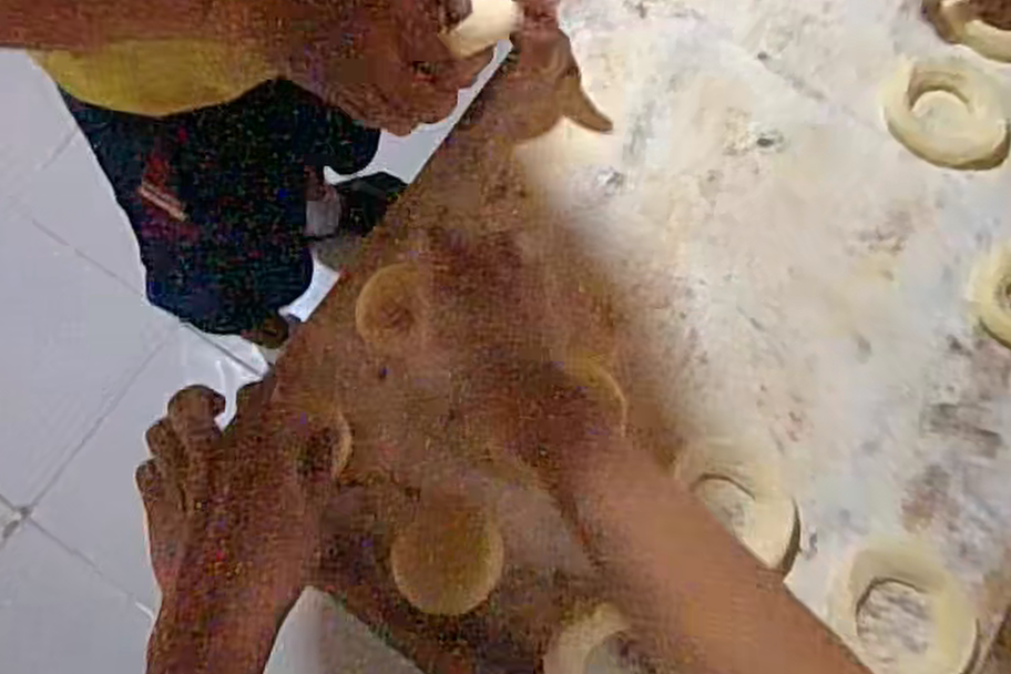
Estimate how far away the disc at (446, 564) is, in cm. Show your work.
Opposite edges: (446, 494), (446, 619)
Actual size ≈ 7.0 cm
Apparent size = 619 - 494 = 125 px
Focal length ≈ 890 px
Depth = focal length × actual size / apparent size = 890 × 7.0 / 125 = 49.8 cm
